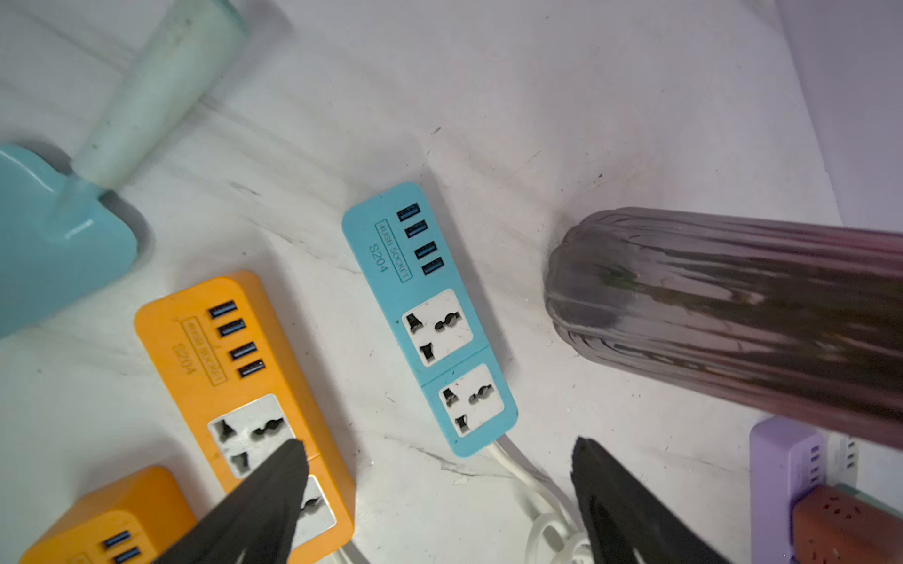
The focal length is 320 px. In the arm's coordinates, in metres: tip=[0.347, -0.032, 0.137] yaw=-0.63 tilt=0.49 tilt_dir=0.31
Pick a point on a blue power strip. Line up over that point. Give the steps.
Blue power strip: at (429, 317)
Spot straight below the gripper: (392, 345)
Error right in the image: about 0.017 m
Error up in the image: about 0.022 m
Image right, in the arm's axes = (cos(yaw), sin(yaw)) = (cos(-0.63), sin(-0.63)) = (0.808, -0.589)
Image up, in the arm's axes = (-sin(yaw), cos(yaw)) = (0.589, 0.808)
Move = error right * image right + error up * image up = 0.017 * (0.808, -0.589) + 0.022 * (0.589, 0.808) = (0.027, 0.008) m
New position = tip + move = (0.347, -0.032) + (0.027, 0.008) = (0.374, -0.024) m
Distance to move = sqrt(0.027^2 + 0.008^2) = 0.028 m
Lined up to begin with (within 0.02 m)? 0.028 >= 0.02, so no
